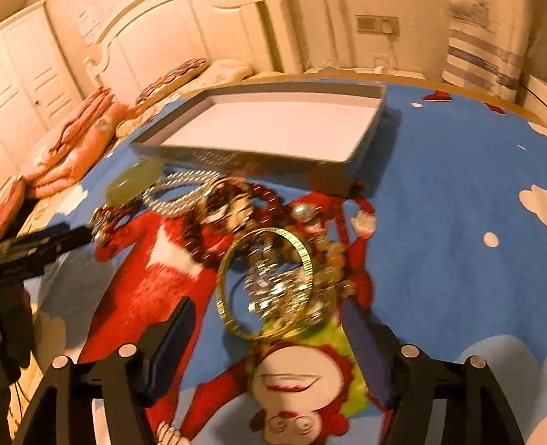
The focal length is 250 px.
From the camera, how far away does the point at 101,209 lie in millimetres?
231

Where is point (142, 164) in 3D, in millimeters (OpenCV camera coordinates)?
(-143, -65, 244)

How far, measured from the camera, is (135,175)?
0.227 metres

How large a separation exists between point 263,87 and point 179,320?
33.3 cm

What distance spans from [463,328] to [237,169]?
0.679 feet

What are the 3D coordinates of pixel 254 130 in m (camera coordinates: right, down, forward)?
(-0.021, -0.109, 0.281)

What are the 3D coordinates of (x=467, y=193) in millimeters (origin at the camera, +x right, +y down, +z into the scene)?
(155, -26, 156)

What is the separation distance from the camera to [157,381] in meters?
0.062

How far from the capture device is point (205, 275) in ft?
0.530

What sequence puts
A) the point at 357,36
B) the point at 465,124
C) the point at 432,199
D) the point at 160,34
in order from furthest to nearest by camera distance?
the point at 160,34, the point at 357,36, the point at 465,124, the point at 432,199

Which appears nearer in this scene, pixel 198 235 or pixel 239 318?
pixel 239 318

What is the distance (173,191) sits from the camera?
239mm

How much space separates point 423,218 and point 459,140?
134mm

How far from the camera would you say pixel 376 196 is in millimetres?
174

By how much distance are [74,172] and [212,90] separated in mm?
848

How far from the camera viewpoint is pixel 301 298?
0.128 metres

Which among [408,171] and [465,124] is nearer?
[408,171]

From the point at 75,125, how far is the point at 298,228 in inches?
46.61

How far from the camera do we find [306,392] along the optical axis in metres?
0.100

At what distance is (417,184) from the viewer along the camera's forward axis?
174mm

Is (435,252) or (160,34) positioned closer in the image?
(435,252)

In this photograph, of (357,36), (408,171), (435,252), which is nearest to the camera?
(435,252)
